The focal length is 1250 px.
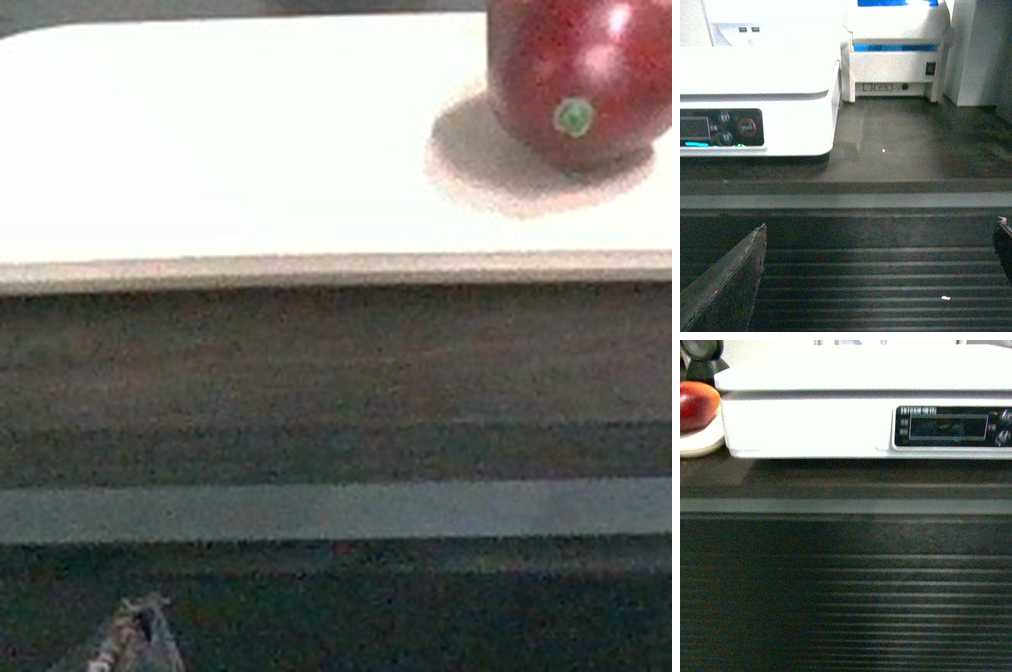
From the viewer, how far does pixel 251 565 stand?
281 mm

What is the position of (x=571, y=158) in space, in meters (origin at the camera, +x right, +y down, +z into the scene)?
(0.069, -0.052, 0.358)

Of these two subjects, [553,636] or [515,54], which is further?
[515,54]

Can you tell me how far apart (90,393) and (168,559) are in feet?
0.141

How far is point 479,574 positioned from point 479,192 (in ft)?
0.452

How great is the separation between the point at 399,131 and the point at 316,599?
0.195 metres

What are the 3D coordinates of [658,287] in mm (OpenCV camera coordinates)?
(83, -13, 315)

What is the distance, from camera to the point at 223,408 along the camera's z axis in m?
0.285

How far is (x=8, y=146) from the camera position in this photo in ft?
1.465

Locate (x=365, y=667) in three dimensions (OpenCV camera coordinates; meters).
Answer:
(0.007, 0.076, 0.285)

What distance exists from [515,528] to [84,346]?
0.386 ft

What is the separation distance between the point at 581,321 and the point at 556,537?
5.9cm

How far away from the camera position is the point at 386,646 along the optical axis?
0.282 meters

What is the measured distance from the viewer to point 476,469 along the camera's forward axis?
270 mm

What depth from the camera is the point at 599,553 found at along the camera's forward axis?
0.270 m

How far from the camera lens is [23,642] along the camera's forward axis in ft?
0.986

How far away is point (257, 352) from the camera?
308 mm

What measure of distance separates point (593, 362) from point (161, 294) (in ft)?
0.394

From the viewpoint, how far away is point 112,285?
0.340 m
